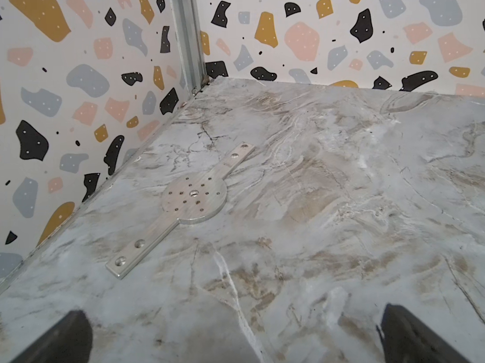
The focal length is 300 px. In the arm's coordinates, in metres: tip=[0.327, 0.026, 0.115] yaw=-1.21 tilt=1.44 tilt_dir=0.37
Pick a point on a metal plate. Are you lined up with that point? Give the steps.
Metal plate: at (193, 197)
Where the gripper would land if lowered vertically: below the image
Gap right in the image ≈ -0.048 m
Gap up in the image ≈ 0.175 m
Image right, in the arm's axes = (cos(yaw), sin(yaw)) = (cos(-1.21), sin(-1.21)) = (0.353, -0.936)
Image up, in the arm's axes = (-sin(yaw), cos(yaw)) = (0.936, 0.353)
Move = gap right · image right + gap up · image up = -0.048 · (0.353, -0.936) + 0.175 · (0.936, 0.353) = (0.147, 0.107) m
Target = tip + move = (0.327, 0.026) + (0.147, 0.107) = (0.474, 0.133) m
Distance to move = √(0.147² + 0.107²) = 0.182 m
Lined up (within 0.02 m)? 0.182 ≥ 0.02, so no
